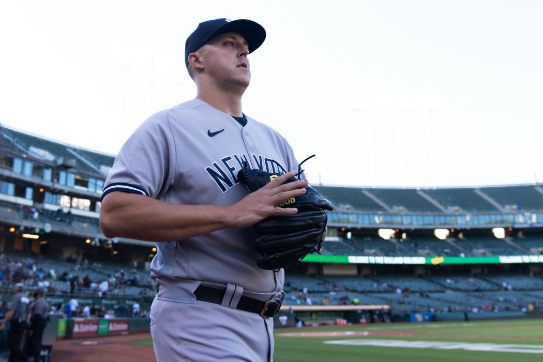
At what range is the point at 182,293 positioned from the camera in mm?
1750

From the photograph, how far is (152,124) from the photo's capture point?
1.89 meters

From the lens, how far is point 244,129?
221 centimetres

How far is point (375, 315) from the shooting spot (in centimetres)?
3989

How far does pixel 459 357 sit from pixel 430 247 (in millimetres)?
44744

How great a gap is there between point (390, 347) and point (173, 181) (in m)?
12.6

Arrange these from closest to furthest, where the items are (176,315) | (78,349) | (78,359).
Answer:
(176,315) → (78,359) → (78,349)

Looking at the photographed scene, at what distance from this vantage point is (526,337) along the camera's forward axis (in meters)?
15.9

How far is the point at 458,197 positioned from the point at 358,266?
16.6m

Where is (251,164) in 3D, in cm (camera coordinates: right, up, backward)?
(-9, 8, -205)

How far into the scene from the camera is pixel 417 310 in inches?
1557

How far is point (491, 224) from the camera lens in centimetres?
5277

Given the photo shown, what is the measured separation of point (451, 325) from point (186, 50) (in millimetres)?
29970

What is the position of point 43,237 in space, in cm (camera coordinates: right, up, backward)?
(-1733, -431, -3446)

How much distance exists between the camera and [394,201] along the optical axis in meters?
56.1

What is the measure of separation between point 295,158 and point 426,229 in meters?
56.0

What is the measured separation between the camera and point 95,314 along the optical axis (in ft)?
78.6

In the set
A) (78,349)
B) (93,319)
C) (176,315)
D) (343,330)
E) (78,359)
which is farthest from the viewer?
(343,330)

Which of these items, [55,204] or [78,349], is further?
[55,204]

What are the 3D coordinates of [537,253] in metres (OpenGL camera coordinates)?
(28.84, -7.89, -49.41)

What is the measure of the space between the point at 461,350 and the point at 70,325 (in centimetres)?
1574

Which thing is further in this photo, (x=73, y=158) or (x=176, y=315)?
(x=73, y=158)

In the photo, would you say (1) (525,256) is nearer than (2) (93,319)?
No
